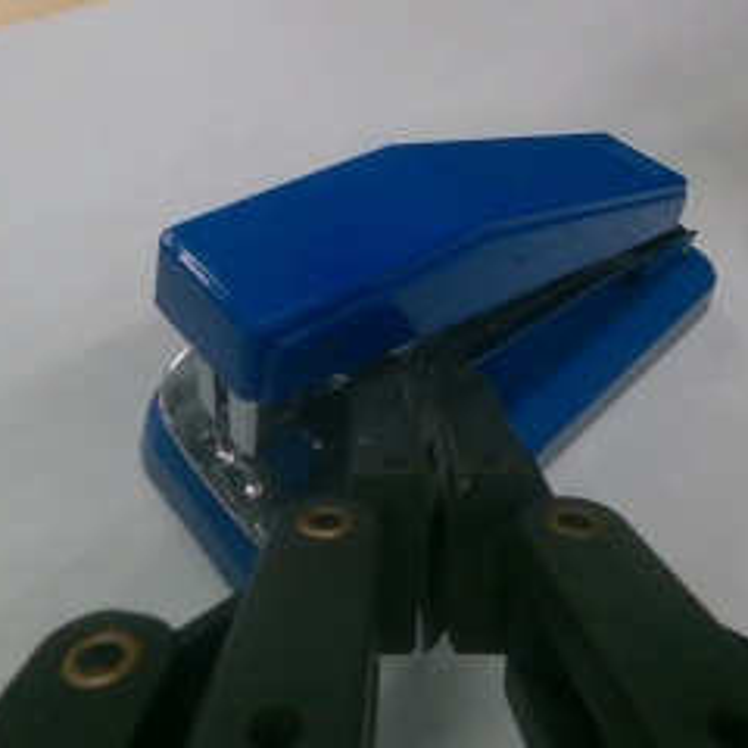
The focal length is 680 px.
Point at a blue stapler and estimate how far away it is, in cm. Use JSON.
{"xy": [484, 254], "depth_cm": 8.6}
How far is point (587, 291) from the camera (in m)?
0.14
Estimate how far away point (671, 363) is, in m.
0.15
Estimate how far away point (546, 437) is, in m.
0.12
